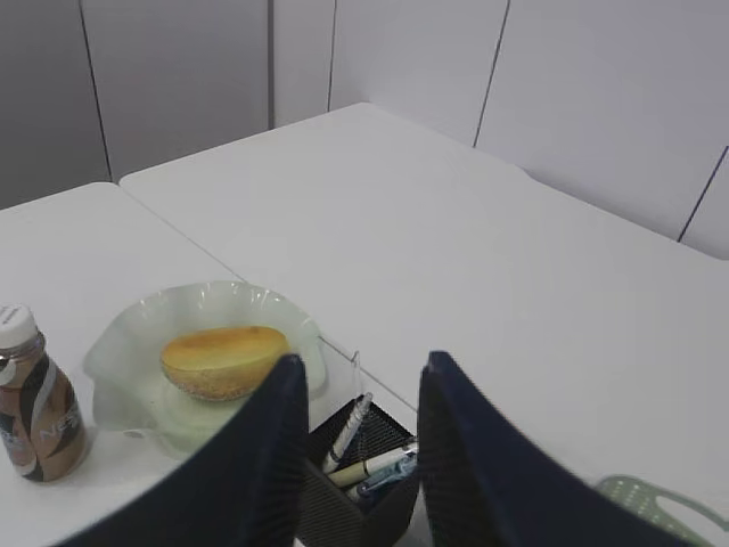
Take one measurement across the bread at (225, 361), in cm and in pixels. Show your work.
Real size ≈ 6.6 cm
Opposite edges: (221, 329), (231, 397)
Size in pixels = √((231 − 221)² + (397 − 329)²) = 69 px
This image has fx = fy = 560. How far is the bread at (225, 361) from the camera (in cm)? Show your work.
Depth = focal length × real size ÷ size in pixels = 560 × 6.6 ÷ 69 = 53.6 cm
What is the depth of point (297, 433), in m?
0.100
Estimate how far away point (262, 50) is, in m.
1.388
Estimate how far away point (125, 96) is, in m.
1.265
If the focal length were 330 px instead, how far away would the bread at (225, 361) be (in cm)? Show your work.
Depth = focal length × real size ÷ size in pixels = 330 × 6.6 ÷ 69 = 31.6 cm
